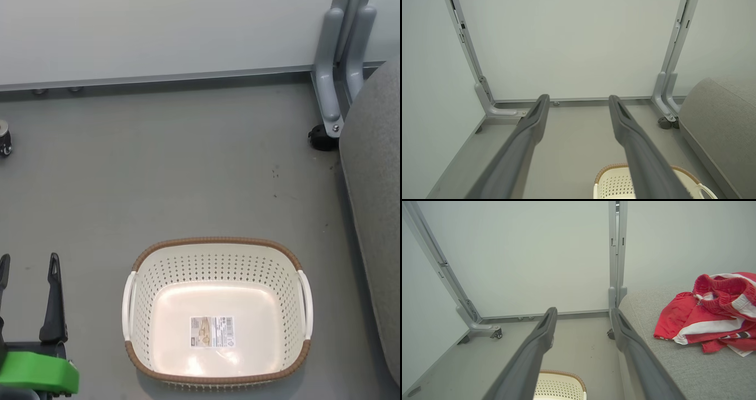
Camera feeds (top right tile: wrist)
The distance from the camera to the point at (734, 98) comes out to 46 centimeters.
Between the point at (648, 114) and the point at (614, 192), the greater distance from the camera belongs to the point at (648, 114).
Of the basket at (611, 184) and the point at (604, 2), the camera is closer to the basket at (611, 184).
Depth-wise, the point at (724, 30) exceeds the point at (454, 33) by 18 centimeters.
The Euclidean distance from the basket at (611, 184) to the point at (648, 114) measures 52 centimeters.
